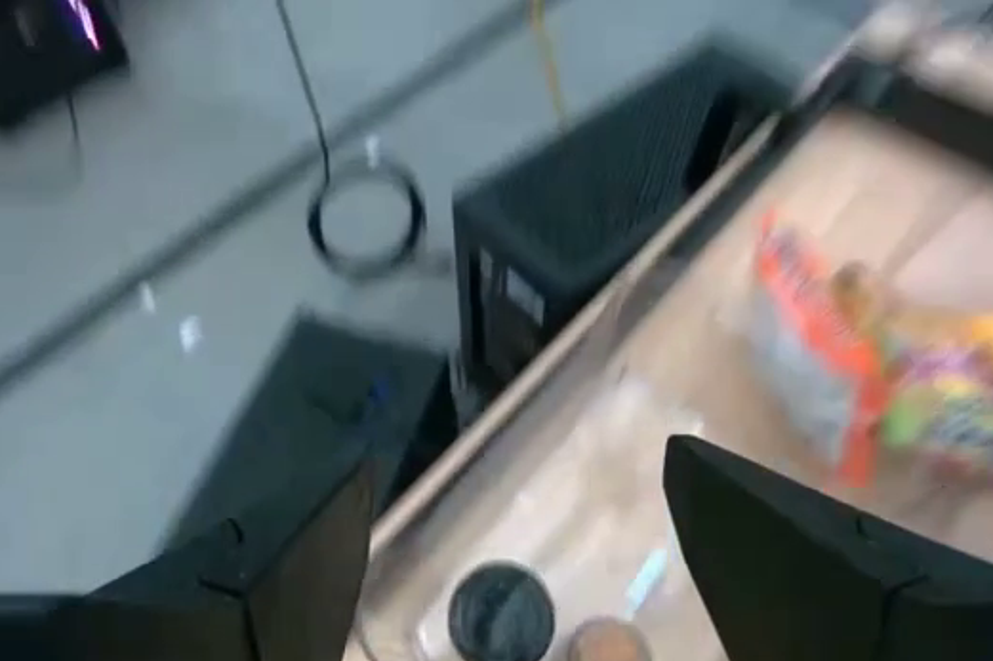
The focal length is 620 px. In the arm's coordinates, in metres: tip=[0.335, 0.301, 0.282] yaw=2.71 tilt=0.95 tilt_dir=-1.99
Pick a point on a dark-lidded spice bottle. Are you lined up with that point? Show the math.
Dark-lidded spice bottle: pixel (500, 616)
Spot straight below the gripper: (494, 631)
Error right in the image ≈ 0.003 m
Error up in the image ≈ 0.006 m
Image right, in the arm's axes = (cos(yaw), sin(yaw)) = (cos(2.71), sin(2.71)) = (-0.908, 0.418)
Image up, in the arm's axes = (-sin(yaw), cos(yaw)) = (-0.418, -0.908)
Move = error right × image right + error up × image up = 0.003 × (-0.908, 0.418) + 0.006 × (-0.418, -0.908) = (-0.005, -0.004) m
Goal = tip + move = (0.335, 0.301) + (-0.005, -0.004) = (0.330, 0.297) m
Distance to move = √((-0.005)² + (-0.004)²) = 0.006 m
Lined up (within 0.02 m)? 0.006 < 0.02, so yes
